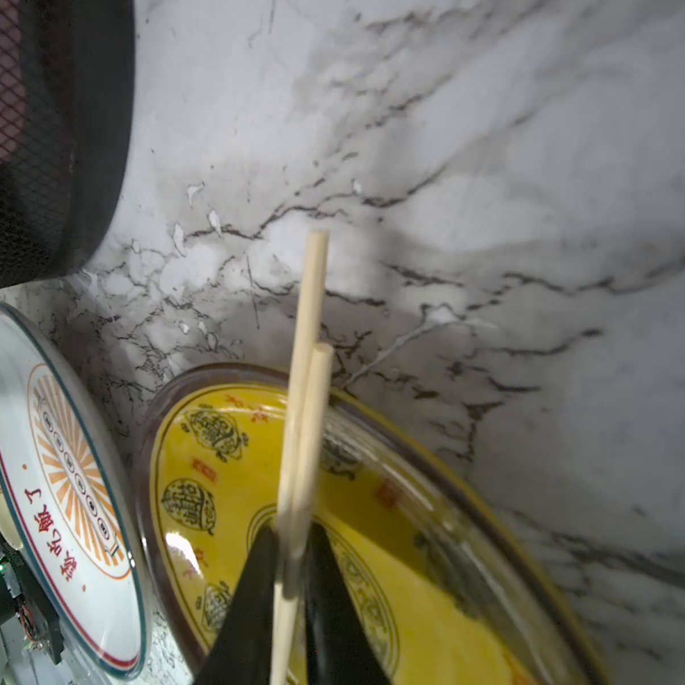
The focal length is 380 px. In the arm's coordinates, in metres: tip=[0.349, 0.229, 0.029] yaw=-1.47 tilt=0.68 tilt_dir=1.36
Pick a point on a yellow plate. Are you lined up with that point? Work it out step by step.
Yellow plate: at (462, 615)
Going straight down, the gripper lands at: (324, 518)
Offset right in the picture ≈ 0.038 m
Offset up in the picture ≈ -0.005 m
Picture right, in the arm's axes = (cos(yaw), sin(yaw)) = (cos(-1.47), sin(-1.47)) = (0.101, -0.995)
Picture up, in the arm's axes = (-sin(yaw), cos(yaw)) = (0.995, 0.101)
Move = offset right × picture right + offset up × picture up = 0.038 × (0.101, -0.995) + (-0.005) × (0.995, 0.101) = (-0.001, -0.038) m
Target = tip + move = (0.349, 0.229) + (-0.001, -0.038) = (0.348, 0.191) m
Distance to move = √((-0.001)² + (-0.038)²) = 0.038 m
Lined up (within 0.02 m)? 0.038 ≥ 0.02, so no
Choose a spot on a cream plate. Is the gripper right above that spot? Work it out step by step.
Cream plate: at (55, 458)
Going straight down, the gripper lands at: (324, 518)
Offset right in the picture ≈ -0.205 m
Offset up in the picture ≈ -0.065 m (measured in the arm's xy plane; from this camera angle, the point appears above the landing spot)
Picture right, in the arm's axes = (cos(yaw), sin(yaw)) = (cos(-1.47), sin(-1.47)) = (0.101, -0.995)
Picture up, in the arm's axes = (-sin(yaw), cos(yaw)) = (0.995, 0.101)
Move = offset right × picture right + offset up × picture up = -0.205 × (0.101, -0.995) + (-0.065) × (0.995, 0.101) = (-0.085, 0.197) m
Target = tip + move = (0.349, 0.229) + (-0.085, 0.197) = (0.264, 0.426) m
Distance to move = √((-0.085)² + 0.197²) = 0.215 m
Lined up (within 0.02 m)? 0.215 ≥ 0.02, so no
